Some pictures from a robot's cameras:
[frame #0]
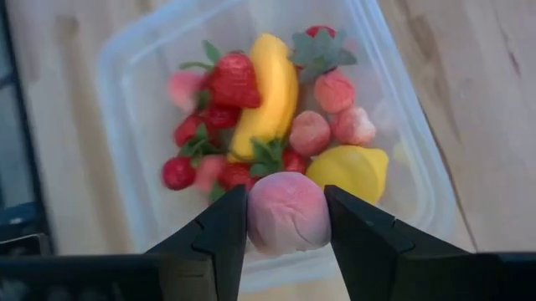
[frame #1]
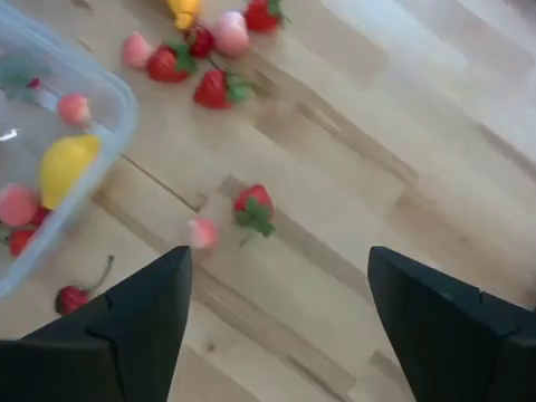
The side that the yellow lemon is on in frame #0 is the right.
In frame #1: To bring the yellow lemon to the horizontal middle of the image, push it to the right.
